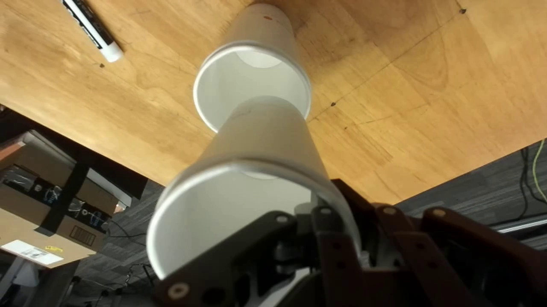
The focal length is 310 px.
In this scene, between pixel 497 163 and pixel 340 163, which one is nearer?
pixel 340 163

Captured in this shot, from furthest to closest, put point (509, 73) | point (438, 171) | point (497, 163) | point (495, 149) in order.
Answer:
point (497, 163) → point (438, 171) → point (495, 149) → point (509, 73)

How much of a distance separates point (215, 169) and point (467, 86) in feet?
1.116

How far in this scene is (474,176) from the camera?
1764mm

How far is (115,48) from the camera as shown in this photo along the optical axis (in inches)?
12.80

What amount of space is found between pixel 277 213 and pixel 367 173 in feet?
1.205

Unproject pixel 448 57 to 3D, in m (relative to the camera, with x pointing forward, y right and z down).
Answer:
(0.327, 0.181, -0.102)

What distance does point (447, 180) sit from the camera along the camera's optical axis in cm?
46.5

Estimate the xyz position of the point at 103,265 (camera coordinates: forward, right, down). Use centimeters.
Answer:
(285.5, -156.4, 101.0)

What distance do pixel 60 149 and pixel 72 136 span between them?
722 millimetres

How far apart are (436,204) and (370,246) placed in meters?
2.109

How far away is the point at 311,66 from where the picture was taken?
342 millimetres

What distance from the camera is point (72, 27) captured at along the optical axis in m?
0.323

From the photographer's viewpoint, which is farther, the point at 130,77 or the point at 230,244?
the point at 130,77

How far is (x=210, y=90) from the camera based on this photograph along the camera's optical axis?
0.759 feet

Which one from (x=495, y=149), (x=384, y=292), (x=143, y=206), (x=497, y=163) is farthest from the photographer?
(x=143, y=206)

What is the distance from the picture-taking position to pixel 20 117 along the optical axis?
38.26 inches

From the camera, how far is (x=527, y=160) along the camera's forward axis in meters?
1.650

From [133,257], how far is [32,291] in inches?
31.37

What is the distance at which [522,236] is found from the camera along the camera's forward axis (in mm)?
2094

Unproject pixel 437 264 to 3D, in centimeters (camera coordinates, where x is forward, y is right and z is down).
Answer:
(8.9, 4.6, 3.1)

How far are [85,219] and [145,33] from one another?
0.895 m

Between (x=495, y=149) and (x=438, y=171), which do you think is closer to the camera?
(x=495, y=149)
